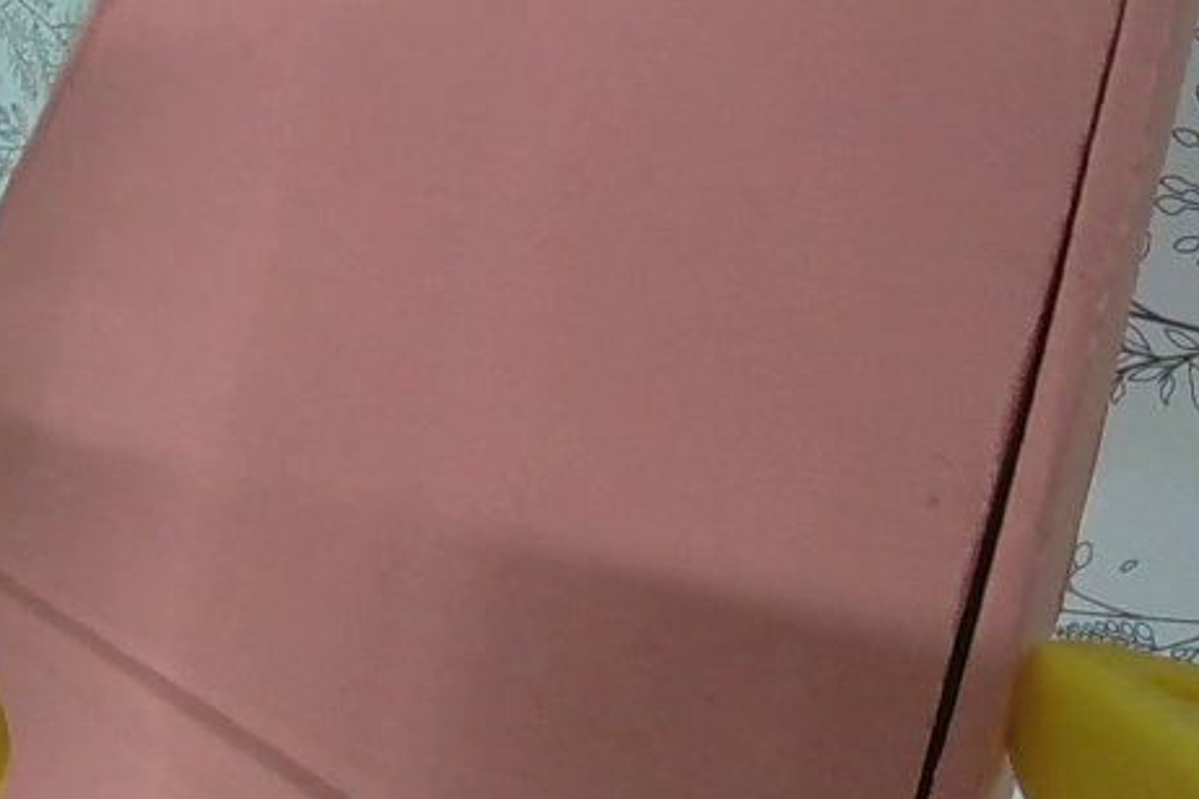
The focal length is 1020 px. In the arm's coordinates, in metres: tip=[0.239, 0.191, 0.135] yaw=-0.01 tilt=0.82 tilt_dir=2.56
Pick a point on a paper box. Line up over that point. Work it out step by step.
Paper box: pixel (489, 468)
Where the gripper would land: (624, 640)
Error right in the picture: about -0.023 m
Error up in the picture: about 0.016 m
Picture right, in the arm's axes = (cos(yaw), sin(yaw)) = (cos(-0.01), sin(-0.01)) = (1.000, -0.010)
Picture up, in the arm's axes = (-sin(yaw), cos(yaw)) = (0.010, 1.000)
Move = error right * picture right + error up * picture up = -0.023 * (1.000, -0.010) + 0.016 * (0.010, 1.000) = (-0.023, 0.016) m
Goal = tip + move = (0.239, 0.191) + (-0.023, 0.016) = (0.216, 0.207) m
Length of the move = sqrt((-0.023)^2 + 0.016^2) = 0.028 m
Lined up to begin with (within 0.02 m)? 0.028 >= 0.02, so no
